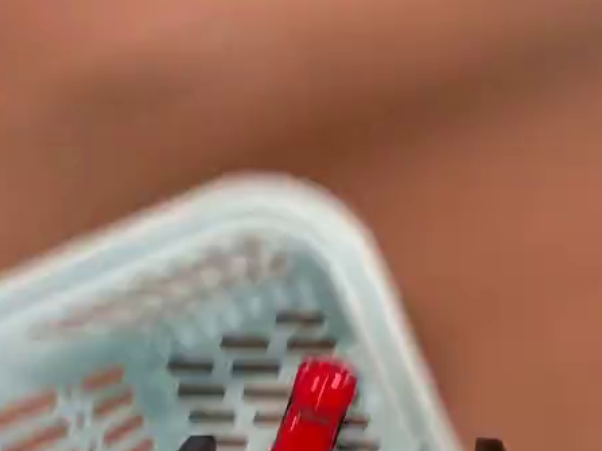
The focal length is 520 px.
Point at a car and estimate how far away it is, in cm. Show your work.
Location: (309, 424)
Opposite edges: (281, 418), (337, 438)
Size in pixels = sqrt((337 - 281)^2 + (438 - 418)^2) = 59 px
True size: about 4.3 cm
Depth = focal length * true size / size in pixels = 520 * 4.3 / 59 = 37.9 cm
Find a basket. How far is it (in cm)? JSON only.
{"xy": [387, 303], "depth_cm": 23.1}
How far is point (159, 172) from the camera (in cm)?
40.7
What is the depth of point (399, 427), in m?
0.410
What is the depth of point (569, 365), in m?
0.411
